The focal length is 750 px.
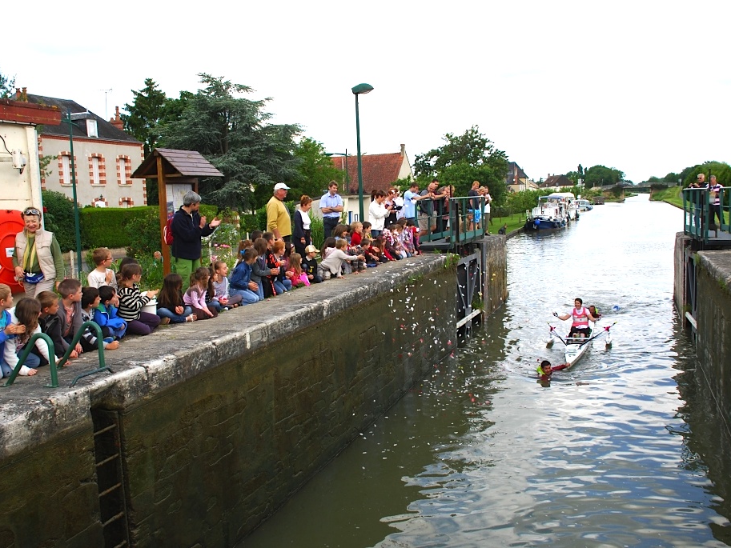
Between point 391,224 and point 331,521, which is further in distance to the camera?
point 391,224

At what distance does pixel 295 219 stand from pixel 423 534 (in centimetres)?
579

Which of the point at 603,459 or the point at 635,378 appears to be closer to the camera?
the point at 603,459

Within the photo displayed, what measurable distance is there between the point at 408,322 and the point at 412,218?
15.9 ft

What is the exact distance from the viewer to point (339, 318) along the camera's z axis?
27.9 ft

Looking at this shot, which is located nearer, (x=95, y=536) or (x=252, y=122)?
(x=95, y=536)

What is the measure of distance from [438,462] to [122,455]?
4538mm

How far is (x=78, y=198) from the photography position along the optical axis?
3787cm

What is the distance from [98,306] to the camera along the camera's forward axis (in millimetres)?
5925

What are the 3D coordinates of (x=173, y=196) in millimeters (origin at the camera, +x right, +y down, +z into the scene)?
(-2684, -1084, 10467)

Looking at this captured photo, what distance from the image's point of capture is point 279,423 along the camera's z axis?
22.3ft

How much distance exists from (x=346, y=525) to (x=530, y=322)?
11.9 metres

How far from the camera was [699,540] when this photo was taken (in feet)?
21.7

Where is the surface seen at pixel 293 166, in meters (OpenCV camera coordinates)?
(-3.57, -5.35, 37.23)

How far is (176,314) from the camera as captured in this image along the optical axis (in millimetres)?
6763

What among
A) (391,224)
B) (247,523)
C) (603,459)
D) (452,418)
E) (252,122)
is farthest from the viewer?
(252,122)

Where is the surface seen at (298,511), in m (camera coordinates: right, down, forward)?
(-0.61, 2.16, 6.84)

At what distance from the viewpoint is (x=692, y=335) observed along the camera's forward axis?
15118 mm

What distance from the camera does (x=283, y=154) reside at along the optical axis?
122 feet

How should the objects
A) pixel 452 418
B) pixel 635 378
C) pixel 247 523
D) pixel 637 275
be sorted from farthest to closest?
pixel 637 275
pixel 635 378
pixel 452 418
pixel 247 523

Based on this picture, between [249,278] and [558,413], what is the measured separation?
4.80 meters

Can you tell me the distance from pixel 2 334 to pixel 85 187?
118 feet

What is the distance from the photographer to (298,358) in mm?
7280
